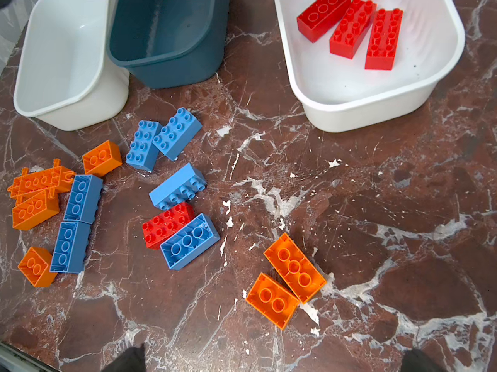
Q1. To touch the orange brick at pixel (287, 258) and then the blue brick at pixel (197, 235), should the gripper travel to the right or left?
A1. left

Q2. In a left-right flipped copy of this image, is the blue brick at pixel (197, 235) to the right or left of the gripper?
A2. right

Q3. Where, left or right, would the white tub at pixel (336, 107) be in a left-right mirrored copy of the picture?
A3. left

